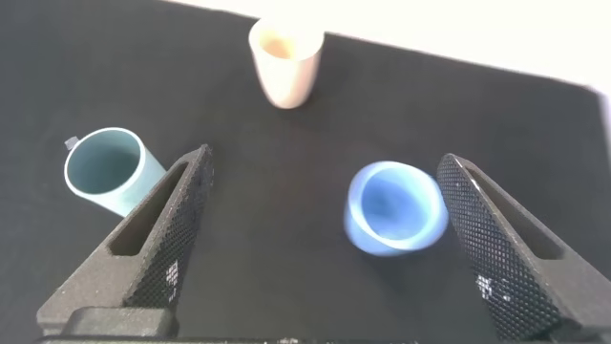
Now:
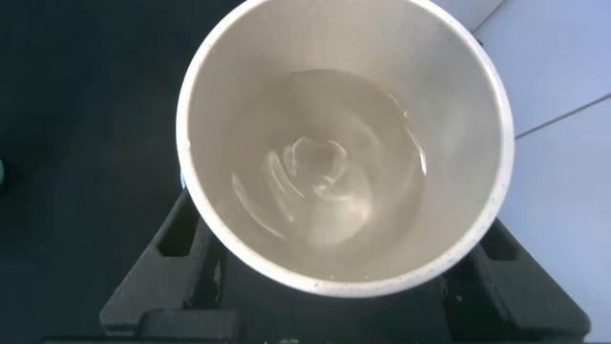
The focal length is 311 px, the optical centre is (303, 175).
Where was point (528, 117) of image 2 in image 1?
out of view
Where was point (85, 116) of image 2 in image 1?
[239, 149]
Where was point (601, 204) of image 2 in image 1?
out of view
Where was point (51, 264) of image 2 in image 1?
[207, 279]
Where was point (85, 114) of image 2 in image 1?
[239, 148]
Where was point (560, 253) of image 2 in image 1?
out of view
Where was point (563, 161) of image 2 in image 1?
out of view
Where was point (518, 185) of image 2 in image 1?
out of view
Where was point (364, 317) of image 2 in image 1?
out of view
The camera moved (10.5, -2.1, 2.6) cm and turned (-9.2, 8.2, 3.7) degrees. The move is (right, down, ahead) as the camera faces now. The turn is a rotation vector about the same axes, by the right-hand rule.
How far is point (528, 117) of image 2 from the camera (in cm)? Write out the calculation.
Same point in image 1: out of view, so can't triangulate
Depth ~ 35.7 cm
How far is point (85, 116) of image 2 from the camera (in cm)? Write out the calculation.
Same point in image 1: (239, 149)
Lens distortion: small
With the camera's turn undone = (239, 149) rotated by (9.2, -8.2, -3.7) degrees = (185, 101)
Disparity in x = 185 - 85 = 100 px
Pixels from centre = 185 - 303 = -118 px
Depth = (focal length * move right - pixels from centre * move ahead) / disparity = (311 * 10.5 - (-118) * 2.6) / 100 = (3265.5 - (-306.8)) / 100 = 3572.3 / 100 = 35.7 cm
